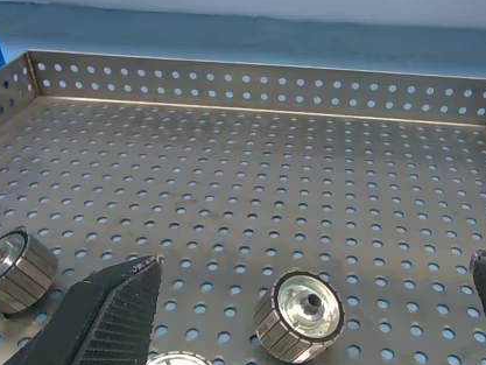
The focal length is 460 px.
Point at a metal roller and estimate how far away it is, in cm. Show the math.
Pixel: (300, 317)
Edges: (271, 352), (327, 284)
Size in the image = sqrt((327 - 271)**2 + (352 - 284)**2) = 88 px
Real size ~ 4.1 cm
Distance = focal length * real size / size in the image = 460 * 4.1 / 88 = 21.4 cm
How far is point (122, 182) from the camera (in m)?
0.319
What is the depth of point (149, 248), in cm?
26.9
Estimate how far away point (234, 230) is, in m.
0.285
